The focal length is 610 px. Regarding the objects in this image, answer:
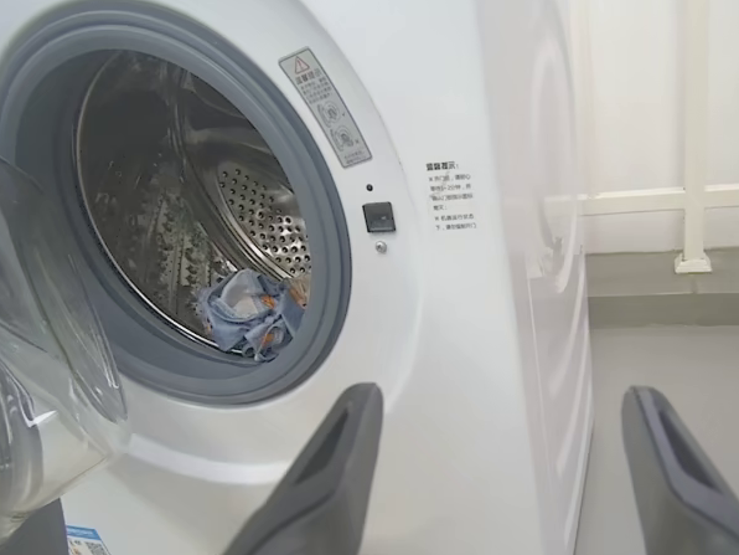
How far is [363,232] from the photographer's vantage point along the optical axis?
0.483 meters

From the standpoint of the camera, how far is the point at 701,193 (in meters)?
1.211

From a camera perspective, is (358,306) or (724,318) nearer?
(358,306)

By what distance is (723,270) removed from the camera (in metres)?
1.222

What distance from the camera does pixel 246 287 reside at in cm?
68.2

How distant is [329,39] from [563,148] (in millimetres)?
310

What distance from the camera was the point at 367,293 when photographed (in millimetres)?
501

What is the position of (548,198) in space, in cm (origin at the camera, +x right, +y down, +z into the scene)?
(16.5, -7.5, 56.3)

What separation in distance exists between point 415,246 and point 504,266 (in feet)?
0.237

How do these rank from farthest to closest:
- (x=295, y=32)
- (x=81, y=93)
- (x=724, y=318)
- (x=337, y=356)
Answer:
(x=724, y=318) → (x=81, y=93) → (x=337, y=356) → (x=295, y=32)

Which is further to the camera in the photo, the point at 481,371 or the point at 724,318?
the point at 724,318

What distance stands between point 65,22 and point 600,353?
0.994m

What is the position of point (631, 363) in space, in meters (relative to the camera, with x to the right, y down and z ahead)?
(0.495, 0.160, 1.095)

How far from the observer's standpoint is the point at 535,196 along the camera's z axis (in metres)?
0.509

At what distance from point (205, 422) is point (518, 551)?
33.3cm

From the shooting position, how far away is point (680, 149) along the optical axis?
1241 mm

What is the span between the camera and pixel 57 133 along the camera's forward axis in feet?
2.074

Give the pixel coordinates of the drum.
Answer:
(187,180)
